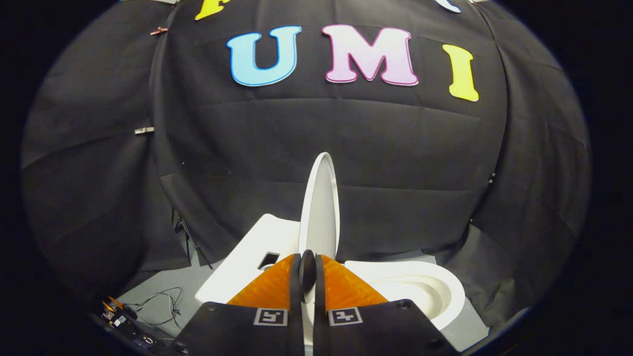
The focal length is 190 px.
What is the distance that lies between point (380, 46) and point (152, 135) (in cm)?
128.5

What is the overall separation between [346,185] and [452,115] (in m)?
0.645

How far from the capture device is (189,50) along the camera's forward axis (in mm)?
634

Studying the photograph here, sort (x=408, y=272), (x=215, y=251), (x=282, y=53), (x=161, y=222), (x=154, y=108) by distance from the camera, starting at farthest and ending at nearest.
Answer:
(x=215, y=251) → (x=161, y=222) → (x=154, y=108) → (x=282, y=53) → (x=408, y=272)

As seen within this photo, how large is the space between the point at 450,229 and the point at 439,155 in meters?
0.599

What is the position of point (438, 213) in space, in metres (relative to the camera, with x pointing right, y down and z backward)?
(0.685, 0.235, -0.918)

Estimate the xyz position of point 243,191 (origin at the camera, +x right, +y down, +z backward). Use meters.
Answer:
(-0.396, 0.085, -0.997)

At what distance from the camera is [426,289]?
44.1 centimetres

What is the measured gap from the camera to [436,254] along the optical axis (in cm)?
111.4

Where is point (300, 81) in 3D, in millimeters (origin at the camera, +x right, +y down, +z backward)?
(-62, -460, -714)

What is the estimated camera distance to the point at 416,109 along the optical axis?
0.700 m

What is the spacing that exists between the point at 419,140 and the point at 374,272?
0.640m

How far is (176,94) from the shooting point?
758 mm

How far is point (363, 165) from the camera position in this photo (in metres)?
0.851

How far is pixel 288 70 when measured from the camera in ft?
2.281

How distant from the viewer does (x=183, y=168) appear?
969 millimetres

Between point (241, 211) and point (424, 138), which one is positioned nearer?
point (424, 138)

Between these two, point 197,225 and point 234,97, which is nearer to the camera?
point 234,97

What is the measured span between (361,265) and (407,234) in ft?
1.923

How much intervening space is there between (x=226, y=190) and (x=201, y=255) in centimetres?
61.5

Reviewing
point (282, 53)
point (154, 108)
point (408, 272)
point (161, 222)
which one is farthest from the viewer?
point (161, 222)

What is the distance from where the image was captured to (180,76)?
70.9cm

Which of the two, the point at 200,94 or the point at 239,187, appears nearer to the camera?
the point at 200,94
